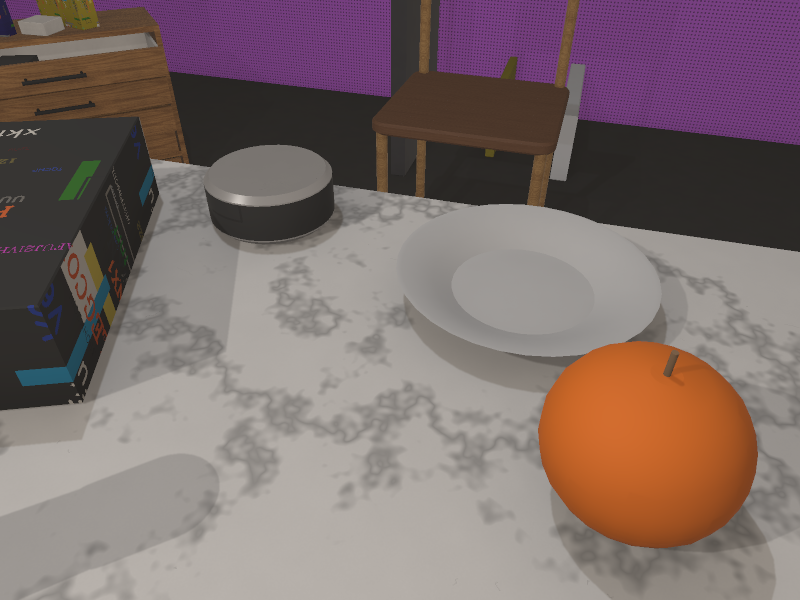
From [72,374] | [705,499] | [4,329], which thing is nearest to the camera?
[705,499]

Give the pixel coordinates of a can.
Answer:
(270, 193)

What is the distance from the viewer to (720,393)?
206 mm

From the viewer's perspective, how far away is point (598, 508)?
8.15 inches

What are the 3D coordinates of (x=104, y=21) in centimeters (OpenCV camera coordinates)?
(-91.6, -86.3, 189.2)

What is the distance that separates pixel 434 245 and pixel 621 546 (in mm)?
201

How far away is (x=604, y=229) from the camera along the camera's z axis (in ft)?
1.251

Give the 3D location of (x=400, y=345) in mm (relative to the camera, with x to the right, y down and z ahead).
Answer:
(0, 24, 323)

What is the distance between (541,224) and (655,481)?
0.747ft

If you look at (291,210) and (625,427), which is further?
(291,210)

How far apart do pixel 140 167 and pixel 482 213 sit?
230 millimetres

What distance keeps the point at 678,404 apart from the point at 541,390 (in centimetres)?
10.1

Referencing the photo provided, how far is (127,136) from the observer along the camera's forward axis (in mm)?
388

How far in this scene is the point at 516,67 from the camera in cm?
262.4

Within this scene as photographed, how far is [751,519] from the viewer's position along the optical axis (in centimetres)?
24.3

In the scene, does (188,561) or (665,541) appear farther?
(188,561)

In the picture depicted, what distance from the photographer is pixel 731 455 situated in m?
0.196

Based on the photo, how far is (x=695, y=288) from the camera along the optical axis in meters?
0.364
